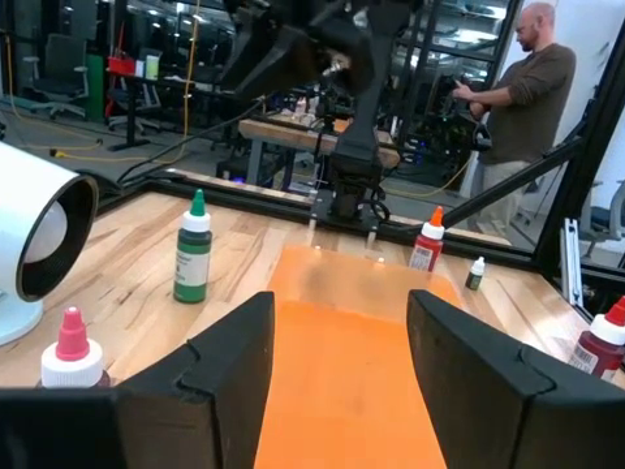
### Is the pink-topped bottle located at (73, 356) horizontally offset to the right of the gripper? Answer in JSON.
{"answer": false}

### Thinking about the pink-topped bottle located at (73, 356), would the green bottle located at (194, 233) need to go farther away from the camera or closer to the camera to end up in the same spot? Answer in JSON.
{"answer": "closer"}

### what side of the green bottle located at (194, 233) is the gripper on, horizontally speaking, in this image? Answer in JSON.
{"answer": "right"}

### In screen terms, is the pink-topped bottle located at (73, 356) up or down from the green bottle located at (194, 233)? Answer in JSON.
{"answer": "down"}

